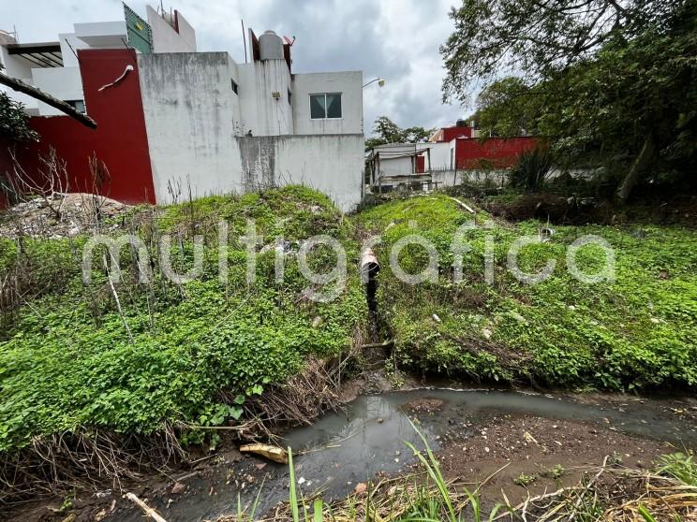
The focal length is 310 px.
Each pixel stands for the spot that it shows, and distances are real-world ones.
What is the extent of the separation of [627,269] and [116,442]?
255 inches

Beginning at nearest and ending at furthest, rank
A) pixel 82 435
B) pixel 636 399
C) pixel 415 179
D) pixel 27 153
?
pixel 82 435
pixel 636 399
pixel 27 153
pixel 415 179

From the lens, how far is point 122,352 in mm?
2781

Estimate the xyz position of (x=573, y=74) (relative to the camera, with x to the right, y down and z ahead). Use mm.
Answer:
(5558, -4606, 7656)

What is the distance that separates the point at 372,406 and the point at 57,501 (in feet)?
8.60

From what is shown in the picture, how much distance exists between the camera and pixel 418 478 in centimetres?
239

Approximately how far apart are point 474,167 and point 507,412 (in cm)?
1256

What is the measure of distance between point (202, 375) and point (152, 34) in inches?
491

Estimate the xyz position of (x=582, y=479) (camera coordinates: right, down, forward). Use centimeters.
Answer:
(155, 145, 206)

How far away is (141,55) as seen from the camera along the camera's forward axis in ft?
28.2

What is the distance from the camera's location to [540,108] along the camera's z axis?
28.9 ft

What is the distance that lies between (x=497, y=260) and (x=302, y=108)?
395 inches

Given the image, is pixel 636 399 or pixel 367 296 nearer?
pixel 636 399

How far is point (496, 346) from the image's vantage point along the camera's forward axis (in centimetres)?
360

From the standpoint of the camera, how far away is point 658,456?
246cm

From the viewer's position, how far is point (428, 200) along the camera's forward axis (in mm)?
8996

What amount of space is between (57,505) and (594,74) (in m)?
9.75

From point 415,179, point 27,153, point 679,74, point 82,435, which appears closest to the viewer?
point 82,435

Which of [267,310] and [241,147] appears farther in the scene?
[241,147]

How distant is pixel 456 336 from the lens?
374 cm

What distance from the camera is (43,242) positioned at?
5.08 m

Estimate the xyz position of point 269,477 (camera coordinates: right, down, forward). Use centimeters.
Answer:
(-65, 178, 254)
